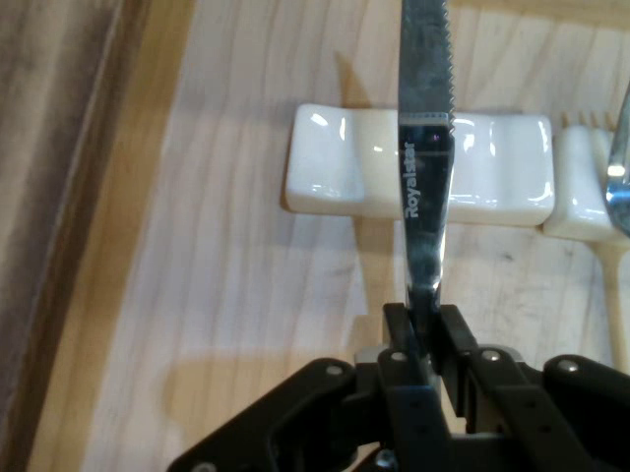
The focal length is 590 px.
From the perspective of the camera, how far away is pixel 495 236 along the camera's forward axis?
249mm

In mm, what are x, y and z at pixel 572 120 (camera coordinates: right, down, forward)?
(110, -49, 257)

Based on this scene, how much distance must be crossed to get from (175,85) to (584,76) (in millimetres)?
181

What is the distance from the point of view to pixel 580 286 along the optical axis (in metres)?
0.24

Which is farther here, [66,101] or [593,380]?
[66,101]

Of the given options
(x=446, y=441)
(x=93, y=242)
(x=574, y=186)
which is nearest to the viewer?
(x=446, y=441)

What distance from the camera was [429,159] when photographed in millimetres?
164

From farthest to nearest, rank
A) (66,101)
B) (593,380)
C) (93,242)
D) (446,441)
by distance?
(93,242)
(66,101)
(593,380)
(446,441)

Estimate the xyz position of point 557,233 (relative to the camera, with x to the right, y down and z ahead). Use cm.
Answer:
(9.7, -0.1, 24.2)

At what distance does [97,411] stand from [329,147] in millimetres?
143

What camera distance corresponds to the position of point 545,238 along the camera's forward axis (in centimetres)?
24.7

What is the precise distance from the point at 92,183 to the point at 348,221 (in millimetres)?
122

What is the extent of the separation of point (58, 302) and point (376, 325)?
0.13 m

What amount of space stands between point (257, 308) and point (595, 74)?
0.584 ft

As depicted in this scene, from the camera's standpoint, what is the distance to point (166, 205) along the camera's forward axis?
261 mm

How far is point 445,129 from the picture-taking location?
0.16m

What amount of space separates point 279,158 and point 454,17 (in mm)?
102

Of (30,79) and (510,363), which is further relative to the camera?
(30,79)

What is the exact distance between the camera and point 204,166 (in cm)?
26.4

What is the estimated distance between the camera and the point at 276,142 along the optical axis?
265mm

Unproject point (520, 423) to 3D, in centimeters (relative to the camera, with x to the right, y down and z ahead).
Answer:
(3.5, 3.3, 10.4)

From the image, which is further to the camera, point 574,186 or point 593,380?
point 574,186

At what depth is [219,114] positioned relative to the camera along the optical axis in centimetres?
26.9
